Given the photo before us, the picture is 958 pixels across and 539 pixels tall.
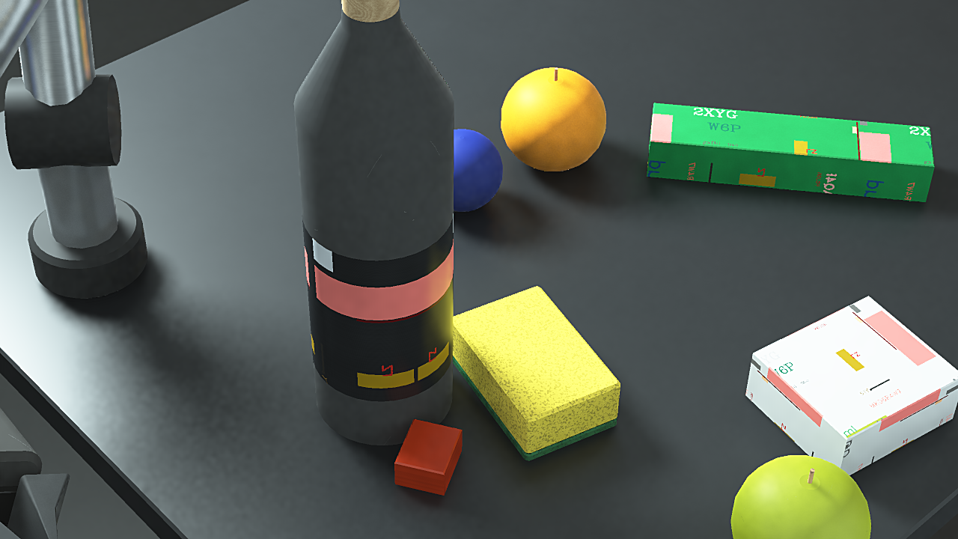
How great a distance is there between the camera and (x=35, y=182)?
122.7cm

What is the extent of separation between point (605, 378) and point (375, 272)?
6.97 inches

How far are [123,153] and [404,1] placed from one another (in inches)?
11.57

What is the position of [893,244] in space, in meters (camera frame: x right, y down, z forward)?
(0.295, -0.018, 1.189)

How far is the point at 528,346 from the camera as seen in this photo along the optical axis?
1053 mm

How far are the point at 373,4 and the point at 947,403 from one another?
453 millimetres

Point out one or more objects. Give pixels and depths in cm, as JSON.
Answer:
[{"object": "box", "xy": [790, 152], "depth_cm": 121.0}, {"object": "block", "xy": [428, 457], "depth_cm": 100.7}]

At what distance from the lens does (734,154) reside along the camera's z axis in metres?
1.217

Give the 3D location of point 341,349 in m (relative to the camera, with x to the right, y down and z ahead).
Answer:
(-0.082, 0.047, 0.992)

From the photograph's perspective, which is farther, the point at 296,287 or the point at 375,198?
the point at 296,287

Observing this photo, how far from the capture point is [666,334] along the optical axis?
1.118 metres

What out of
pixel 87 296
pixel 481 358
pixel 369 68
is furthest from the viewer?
pixel 87 296

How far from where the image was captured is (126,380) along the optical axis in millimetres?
1079

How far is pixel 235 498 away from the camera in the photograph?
1008mm

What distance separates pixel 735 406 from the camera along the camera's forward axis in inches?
42.11

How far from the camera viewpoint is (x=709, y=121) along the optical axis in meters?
1.236

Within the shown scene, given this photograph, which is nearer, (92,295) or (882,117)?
(92,295)

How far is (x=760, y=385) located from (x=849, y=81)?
0.377m
